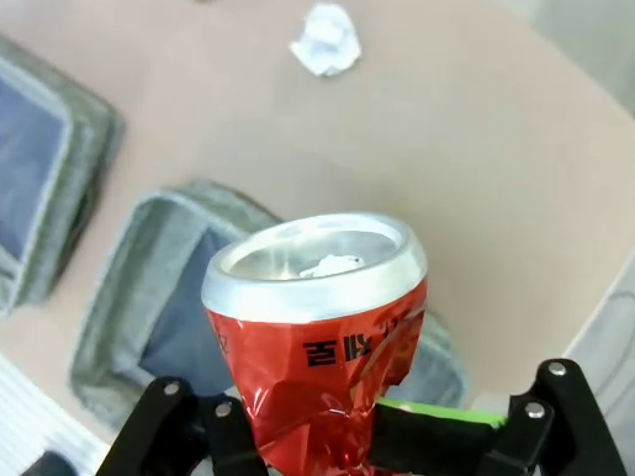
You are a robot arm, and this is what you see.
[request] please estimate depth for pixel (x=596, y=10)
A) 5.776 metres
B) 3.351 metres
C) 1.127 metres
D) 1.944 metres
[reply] C) 1.127 metres
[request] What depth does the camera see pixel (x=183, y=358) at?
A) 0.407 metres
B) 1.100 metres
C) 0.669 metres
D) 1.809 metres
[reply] A) 0.407 metres
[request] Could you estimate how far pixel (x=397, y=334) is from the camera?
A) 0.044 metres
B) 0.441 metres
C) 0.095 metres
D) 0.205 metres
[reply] C) 0.095 metres
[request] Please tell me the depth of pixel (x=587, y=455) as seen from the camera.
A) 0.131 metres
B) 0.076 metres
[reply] B) 0.076 metres
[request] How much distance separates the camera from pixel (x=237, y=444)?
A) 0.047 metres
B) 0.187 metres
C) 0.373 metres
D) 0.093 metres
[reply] D) 0.093 metres
